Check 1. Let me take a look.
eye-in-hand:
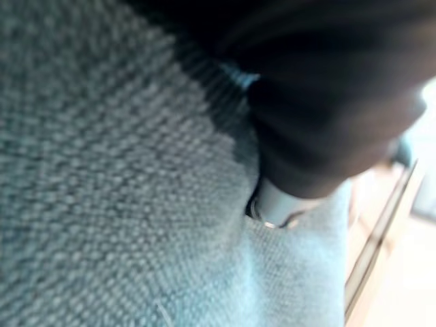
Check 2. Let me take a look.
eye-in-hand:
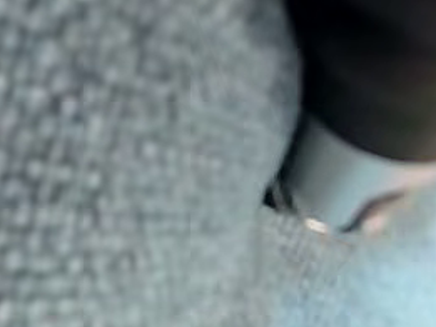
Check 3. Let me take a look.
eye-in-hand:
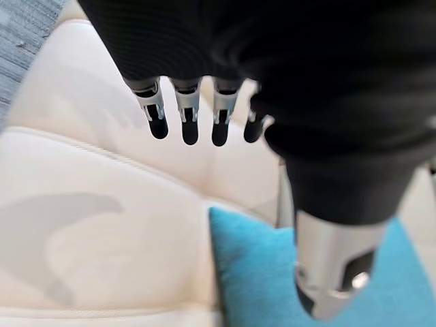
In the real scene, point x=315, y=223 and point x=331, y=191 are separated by 1.3 centimeters, point to point.
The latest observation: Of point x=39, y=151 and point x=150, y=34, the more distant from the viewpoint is point x=39, y=151.
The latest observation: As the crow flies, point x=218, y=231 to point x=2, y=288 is 26.2 centimeters.
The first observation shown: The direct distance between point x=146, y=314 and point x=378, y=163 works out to 8.4 centimeters.
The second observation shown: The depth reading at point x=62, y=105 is 6.3 centimeters.
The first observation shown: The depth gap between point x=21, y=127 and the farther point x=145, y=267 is 2.1 centimeters.
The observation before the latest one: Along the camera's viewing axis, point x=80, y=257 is 7.1 centimeters out.
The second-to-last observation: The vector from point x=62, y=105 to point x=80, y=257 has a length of 2.1 centimeters.
